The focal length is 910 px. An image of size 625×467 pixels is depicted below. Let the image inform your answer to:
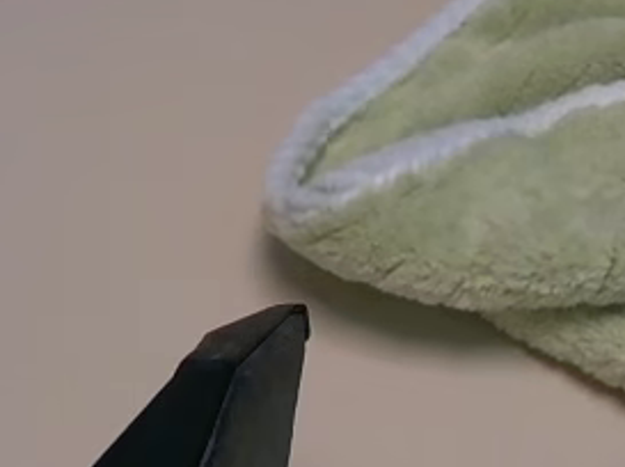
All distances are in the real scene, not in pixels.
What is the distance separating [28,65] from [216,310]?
0.135 metres

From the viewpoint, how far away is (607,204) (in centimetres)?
19.6

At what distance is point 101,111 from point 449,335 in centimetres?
14.1

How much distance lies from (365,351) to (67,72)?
0.516 feet

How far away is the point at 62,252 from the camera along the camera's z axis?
253mm

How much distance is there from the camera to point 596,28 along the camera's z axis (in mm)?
278

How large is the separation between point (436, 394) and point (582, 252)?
4.7 centimetres

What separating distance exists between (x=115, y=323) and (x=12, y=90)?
11.4cm

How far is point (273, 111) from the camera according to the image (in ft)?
0.934

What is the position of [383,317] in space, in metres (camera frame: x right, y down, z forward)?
(0.018, 0.020, 0.222)

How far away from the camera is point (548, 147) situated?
0.774 ft

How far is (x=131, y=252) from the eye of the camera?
0.249 metres

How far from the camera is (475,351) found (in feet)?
0.691

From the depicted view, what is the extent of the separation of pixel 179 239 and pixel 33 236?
40mm

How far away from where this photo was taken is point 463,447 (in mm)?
194

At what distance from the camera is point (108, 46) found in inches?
12.68

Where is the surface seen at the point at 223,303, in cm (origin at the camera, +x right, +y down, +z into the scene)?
(-2.1, 1.7, 23.0)

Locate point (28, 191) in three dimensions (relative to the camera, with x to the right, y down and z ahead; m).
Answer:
(-0.079, -0.012, 0.272)
